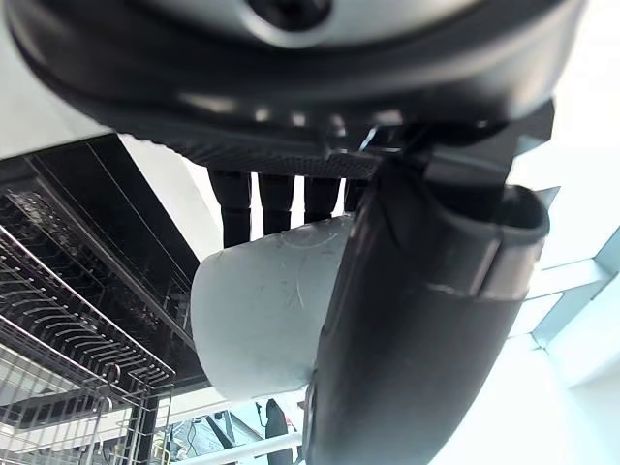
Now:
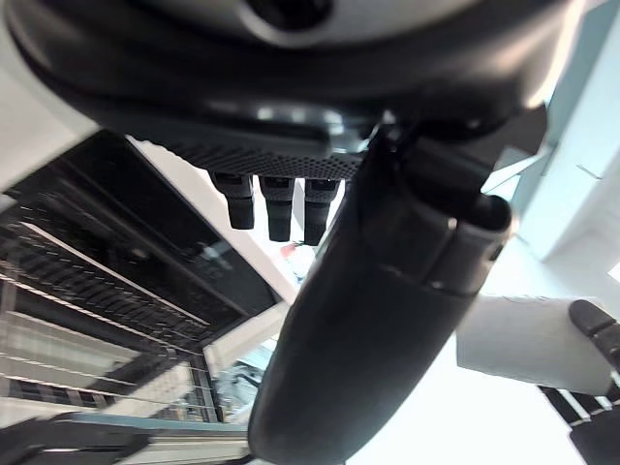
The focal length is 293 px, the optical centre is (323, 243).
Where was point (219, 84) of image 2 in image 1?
on the gripper
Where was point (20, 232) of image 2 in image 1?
out of view
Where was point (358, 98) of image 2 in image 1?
on the gripper
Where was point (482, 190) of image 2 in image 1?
on the gripper
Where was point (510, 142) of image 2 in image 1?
on the gripper
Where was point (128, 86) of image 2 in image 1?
on the gripper
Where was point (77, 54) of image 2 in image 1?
on the gripper
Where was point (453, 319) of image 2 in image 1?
on the gripper
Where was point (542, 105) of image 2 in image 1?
on the gripper
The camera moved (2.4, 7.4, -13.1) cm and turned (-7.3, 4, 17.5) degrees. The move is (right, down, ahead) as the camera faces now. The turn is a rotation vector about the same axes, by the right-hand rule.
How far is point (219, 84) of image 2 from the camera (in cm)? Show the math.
Same point in image 1: it moves with the camera, so can't triangulate
Depth ≈ 4.7 cm
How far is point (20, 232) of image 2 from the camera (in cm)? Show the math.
Same point in image 1: out of view, so can't triangulate
Depth ≈ 41.3 cm
